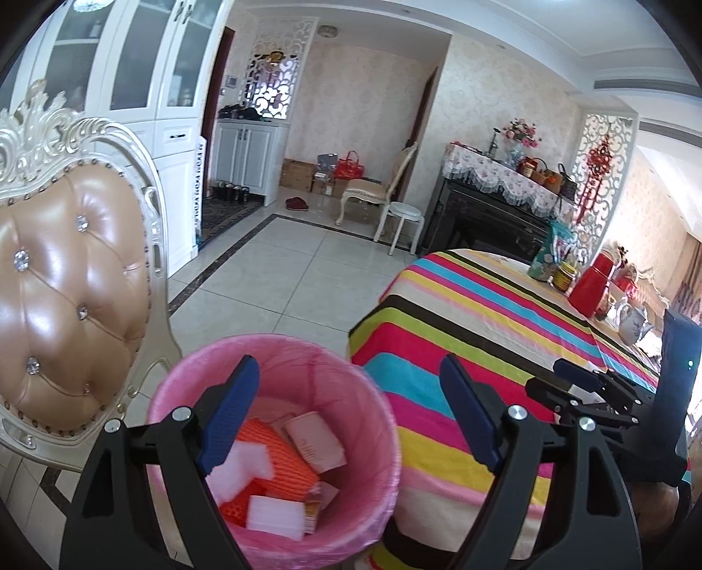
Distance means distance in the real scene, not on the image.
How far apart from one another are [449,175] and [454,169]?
8.6cm

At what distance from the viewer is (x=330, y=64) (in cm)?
303.7

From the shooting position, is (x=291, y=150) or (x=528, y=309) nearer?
(x=528, y=309)

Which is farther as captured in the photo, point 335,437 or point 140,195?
point 140,195

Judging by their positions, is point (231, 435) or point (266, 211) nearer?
point (231, 435)

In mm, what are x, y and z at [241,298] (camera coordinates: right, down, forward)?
(-667, 62, 1566)

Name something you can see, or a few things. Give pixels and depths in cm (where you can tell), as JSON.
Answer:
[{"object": "pinkish box", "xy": [314, 441], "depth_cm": 31.7}, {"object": "jar", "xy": [564, 276], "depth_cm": 82.1}, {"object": "snack bag", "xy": [551, 254], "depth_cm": 79.7}, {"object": "pink-lined trash bin", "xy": [184, 382], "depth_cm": 22.8}, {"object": "red thermos", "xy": [590, 285]}, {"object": "padded ornate chair", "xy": [66, 298]}]

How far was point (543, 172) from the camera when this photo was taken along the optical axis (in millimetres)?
2132

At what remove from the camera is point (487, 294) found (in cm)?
63.6

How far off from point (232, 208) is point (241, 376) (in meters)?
3.019

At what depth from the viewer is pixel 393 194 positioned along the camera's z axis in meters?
3.084

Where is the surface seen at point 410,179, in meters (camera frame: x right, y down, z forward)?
(0.636, -1.141, 2.620)

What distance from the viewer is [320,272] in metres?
2.047

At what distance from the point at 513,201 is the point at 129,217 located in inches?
111.30

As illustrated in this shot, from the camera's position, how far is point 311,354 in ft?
1.011

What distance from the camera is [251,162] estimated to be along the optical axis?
2711mm

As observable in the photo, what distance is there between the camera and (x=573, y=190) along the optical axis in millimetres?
2029

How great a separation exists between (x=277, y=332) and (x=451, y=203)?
1892 millimetres
